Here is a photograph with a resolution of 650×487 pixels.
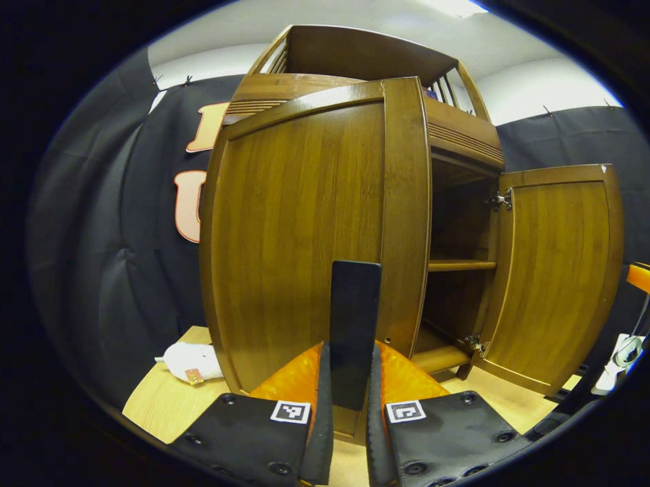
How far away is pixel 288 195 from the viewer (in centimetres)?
18.7

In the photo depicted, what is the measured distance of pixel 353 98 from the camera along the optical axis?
0.153 m

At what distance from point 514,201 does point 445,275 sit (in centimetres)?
32.1

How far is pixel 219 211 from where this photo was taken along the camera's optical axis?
0.240 m

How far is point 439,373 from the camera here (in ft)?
1.463

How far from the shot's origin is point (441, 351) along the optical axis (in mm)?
438

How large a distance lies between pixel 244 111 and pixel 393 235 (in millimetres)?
311

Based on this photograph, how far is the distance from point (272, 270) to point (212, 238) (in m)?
0.108

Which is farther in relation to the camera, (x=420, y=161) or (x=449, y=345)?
(x=449, y=345)

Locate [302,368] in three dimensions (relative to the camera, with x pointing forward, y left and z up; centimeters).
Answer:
(10.0, 1.4, -7.7)

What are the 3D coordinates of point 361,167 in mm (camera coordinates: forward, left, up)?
(159, -27, 68)

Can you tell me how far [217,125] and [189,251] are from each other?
596 millimetres

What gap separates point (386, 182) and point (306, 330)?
157 mm

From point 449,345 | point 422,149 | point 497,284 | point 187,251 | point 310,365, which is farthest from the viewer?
point 187,251

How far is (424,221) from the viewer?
5.13 inches

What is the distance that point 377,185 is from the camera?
0.503ft

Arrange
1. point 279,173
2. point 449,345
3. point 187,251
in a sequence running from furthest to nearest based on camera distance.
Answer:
point 187,251, point 449,345, point 279,173

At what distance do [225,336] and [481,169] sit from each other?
55.3 centimetres

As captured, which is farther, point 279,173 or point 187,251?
point 187,251

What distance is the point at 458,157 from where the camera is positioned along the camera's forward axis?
1.044 ft

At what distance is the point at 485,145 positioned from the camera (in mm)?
319

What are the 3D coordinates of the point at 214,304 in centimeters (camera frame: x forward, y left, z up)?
(24.5, 14.5, -8.8)

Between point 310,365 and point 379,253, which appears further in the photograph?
point 379,253
